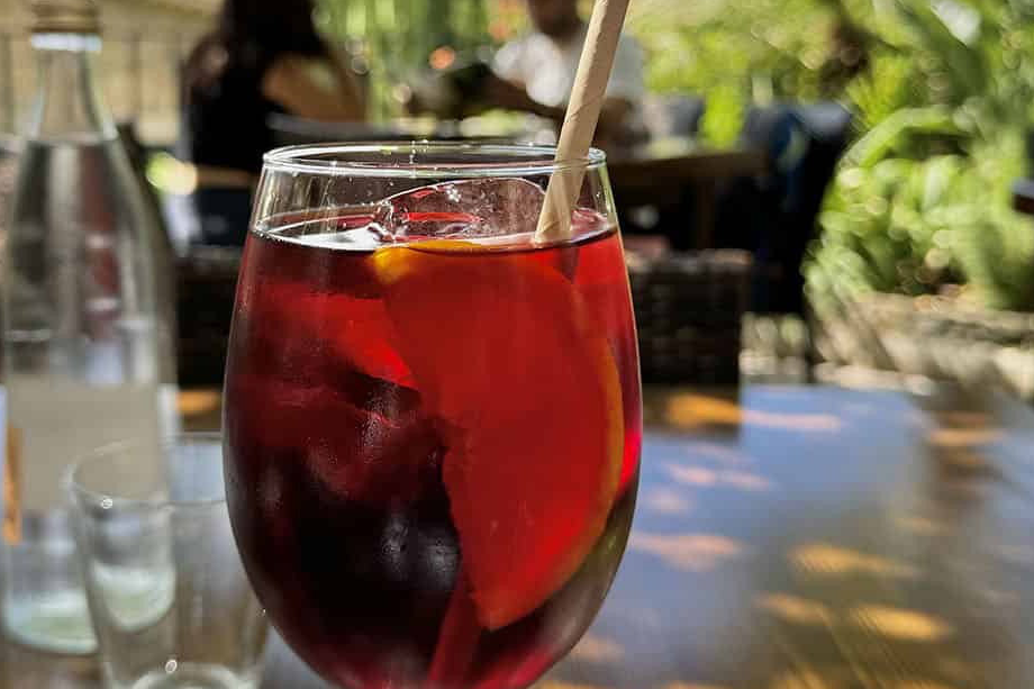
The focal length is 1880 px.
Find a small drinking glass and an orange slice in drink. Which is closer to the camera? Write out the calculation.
Small drinking glass: pixel (171, 601), depth ≈ 56.8 cm
Orange slice in drink: pixel (513, 410), depth ≈ 42.1 cm
Depths: 42.1 < 56.8
Closer: orange slice in drink
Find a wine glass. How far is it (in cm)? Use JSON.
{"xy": [426, 496], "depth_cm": 42.0}
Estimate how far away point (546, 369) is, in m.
0.425
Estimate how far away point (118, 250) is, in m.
0.669
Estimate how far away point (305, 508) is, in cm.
42.8
